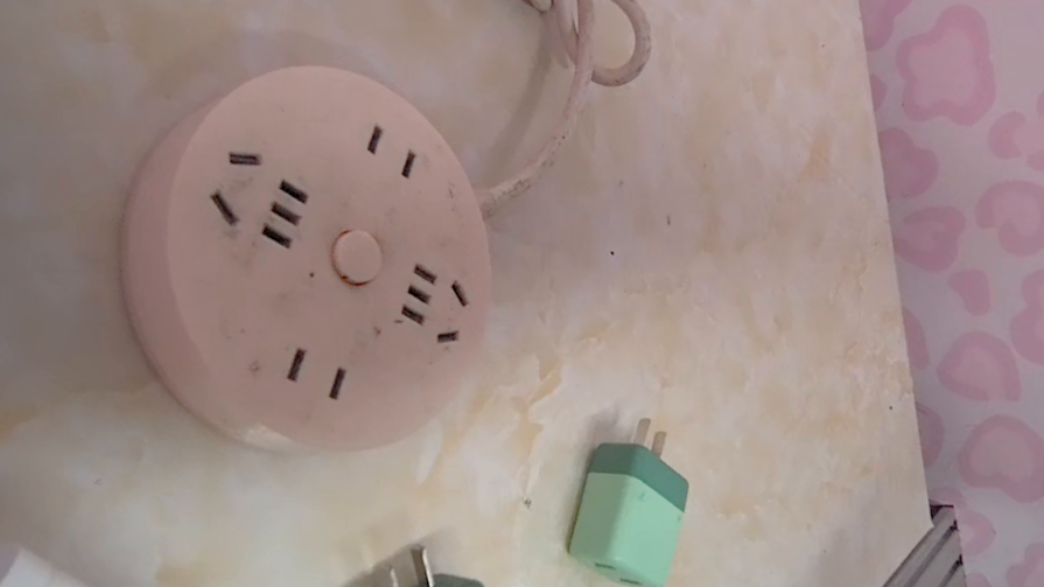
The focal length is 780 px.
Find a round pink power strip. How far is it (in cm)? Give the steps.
Location: (306, 236)
Endpoints: (306, 67), (306, 448)
Span in the image = 448 - 67 = 381 px
Physical span ~ 9.5 cm
Depth = focal length * physical span / span in the image = 780 * 9.5 / 381 = 19.4 cm
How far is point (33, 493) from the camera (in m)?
0.18
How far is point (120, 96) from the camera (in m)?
0.20
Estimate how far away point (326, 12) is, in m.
0.25
